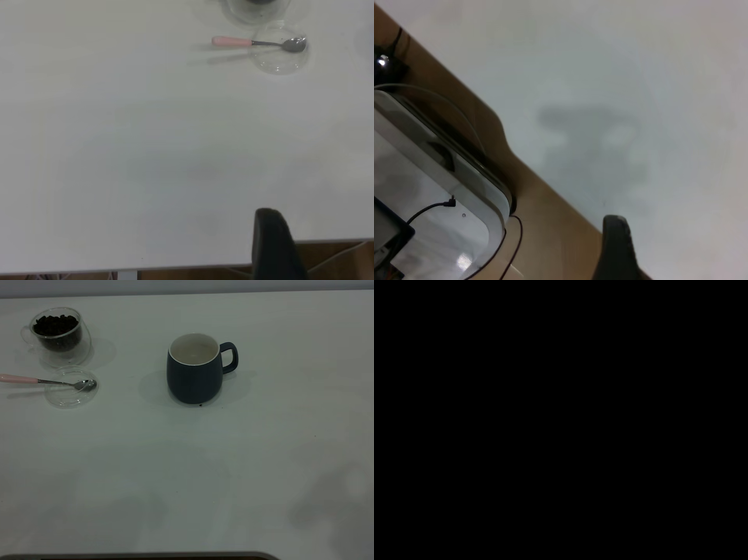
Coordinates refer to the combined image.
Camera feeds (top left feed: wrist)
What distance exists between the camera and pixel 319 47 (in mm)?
571

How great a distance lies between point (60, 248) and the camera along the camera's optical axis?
0.454m

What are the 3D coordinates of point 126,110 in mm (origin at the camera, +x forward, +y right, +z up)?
(535, -83, 41)

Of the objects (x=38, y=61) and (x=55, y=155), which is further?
(x=38, y=61)

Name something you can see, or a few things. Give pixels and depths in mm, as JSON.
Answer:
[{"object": "spoon", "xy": [256, 41], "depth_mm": 578}]

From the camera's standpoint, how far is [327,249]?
1.146m

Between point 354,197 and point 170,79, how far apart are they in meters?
0.289

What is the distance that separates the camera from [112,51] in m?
0.581

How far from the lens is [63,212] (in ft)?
1.553

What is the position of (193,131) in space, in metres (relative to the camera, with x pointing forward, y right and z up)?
(0.518, 0.009, 0.012)

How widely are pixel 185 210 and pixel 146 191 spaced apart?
0.182 feet

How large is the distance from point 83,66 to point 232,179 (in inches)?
10.79

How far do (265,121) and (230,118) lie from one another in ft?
0.154

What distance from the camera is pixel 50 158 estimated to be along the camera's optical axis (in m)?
0.506

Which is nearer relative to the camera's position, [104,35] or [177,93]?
[177,93]

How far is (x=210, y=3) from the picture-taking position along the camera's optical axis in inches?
24.35

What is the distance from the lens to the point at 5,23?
0.610m

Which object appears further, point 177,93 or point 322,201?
point 177,93
